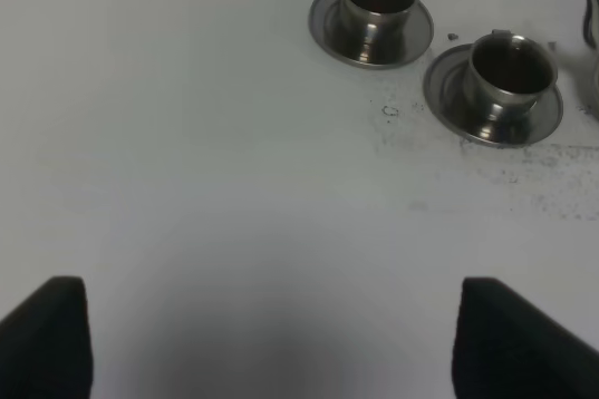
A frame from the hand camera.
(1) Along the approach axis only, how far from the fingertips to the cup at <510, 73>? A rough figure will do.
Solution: 13 inches
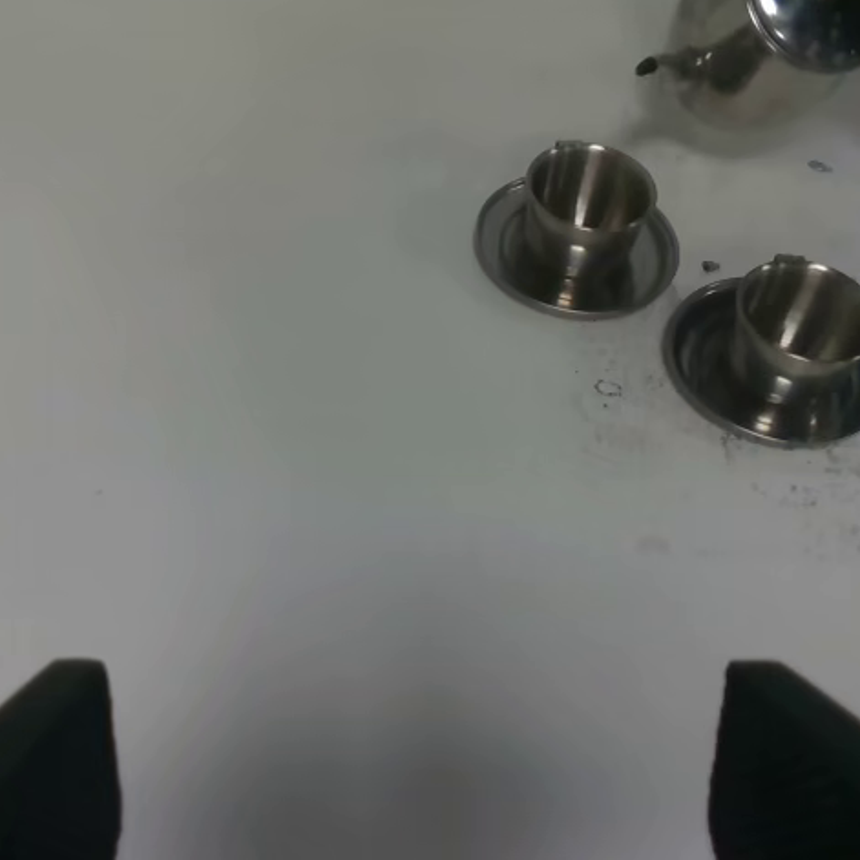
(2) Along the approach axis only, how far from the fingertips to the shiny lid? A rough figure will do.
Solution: 15 inches
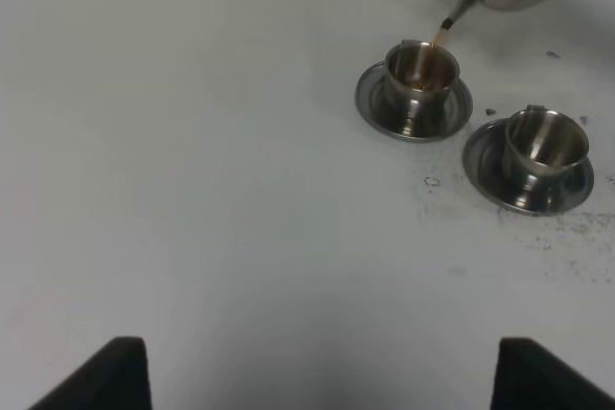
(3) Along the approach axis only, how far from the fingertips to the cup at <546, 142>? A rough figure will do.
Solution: 14 inches
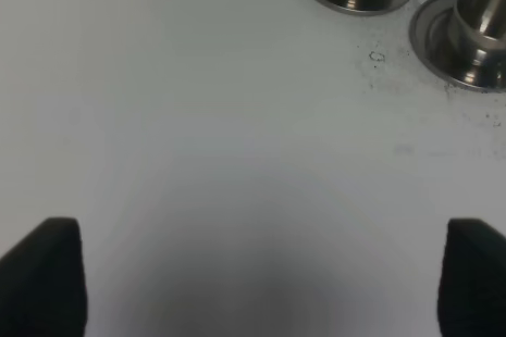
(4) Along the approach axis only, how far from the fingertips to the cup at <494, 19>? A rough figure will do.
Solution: 14 inches
